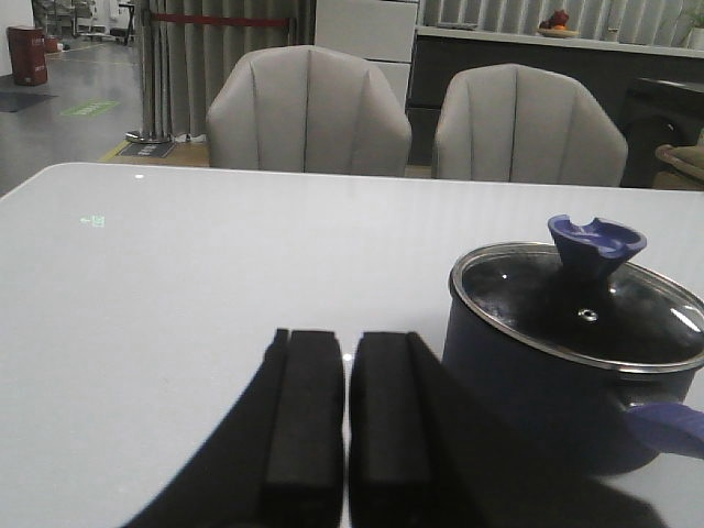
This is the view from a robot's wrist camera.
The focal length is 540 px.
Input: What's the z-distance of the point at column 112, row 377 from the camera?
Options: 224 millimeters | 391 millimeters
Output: 391 millimeters
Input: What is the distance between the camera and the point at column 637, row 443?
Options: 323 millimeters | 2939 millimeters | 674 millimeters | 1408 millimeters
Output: 323 millimeters
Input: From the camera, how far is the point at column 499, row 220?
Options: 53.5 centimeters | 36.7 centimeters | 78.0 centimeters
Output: 78.0 centimeters
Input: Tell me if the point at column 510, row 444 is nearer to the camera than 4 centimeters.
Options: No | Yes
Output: No
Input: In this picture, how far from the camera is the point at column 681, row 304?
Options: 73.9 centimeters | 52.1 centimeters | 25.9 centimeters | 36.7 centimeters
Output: 36.7 centimeters
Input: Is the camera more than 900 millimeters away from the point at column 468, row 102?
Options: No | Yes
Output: Yes
